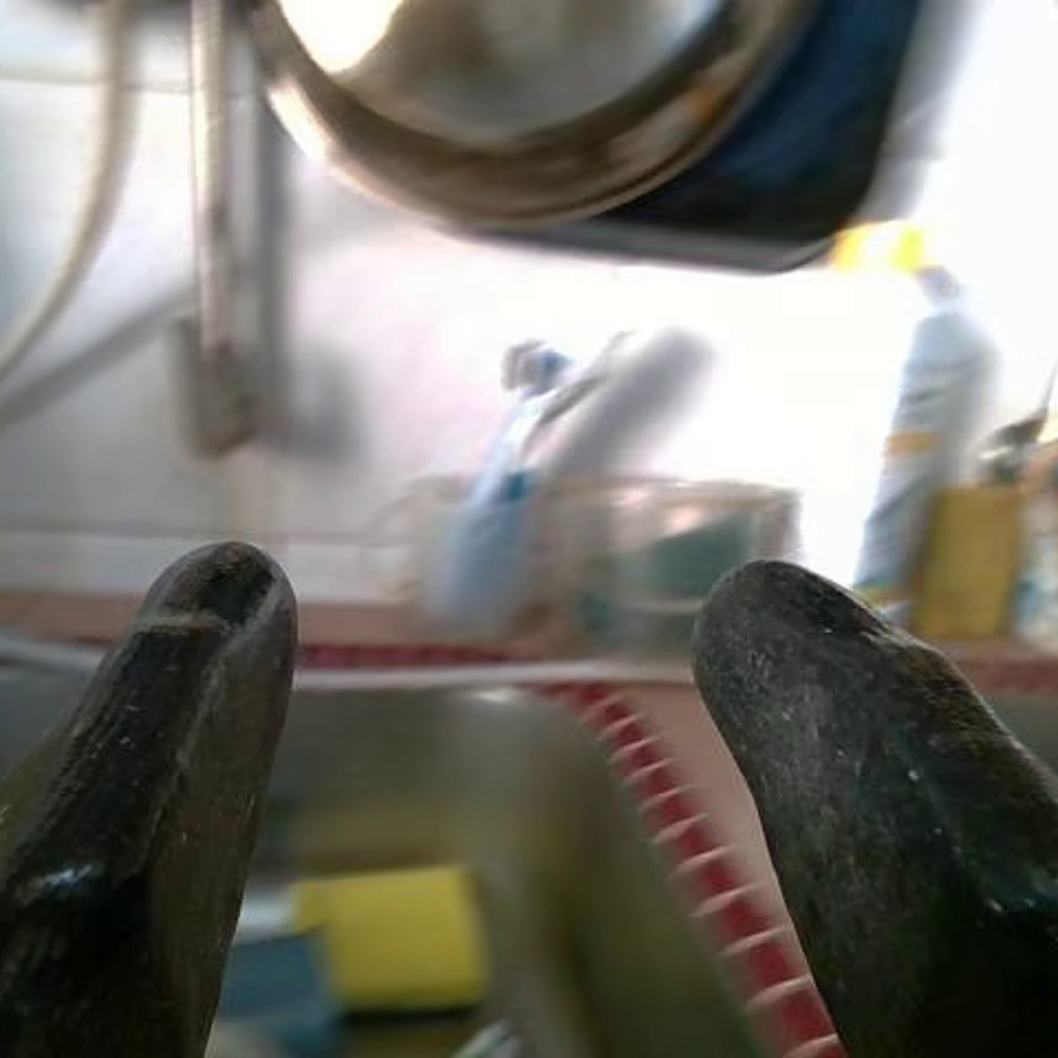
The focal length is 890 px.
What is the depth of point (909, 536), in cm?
45.7
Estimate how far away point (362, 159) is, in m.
0.433
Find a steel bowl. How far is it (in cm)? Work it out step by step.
Location: (470, 111)
Opposite edges: (278, 113), (737, 113)
Size in the image = 737 - 278 = 459 px
Actual size ~ 22.1 cm
Depth = focal length * actual size / size in the image = 890 * 22.1 / 459 = 42.9 cm
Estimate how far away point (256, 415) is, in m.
0.491
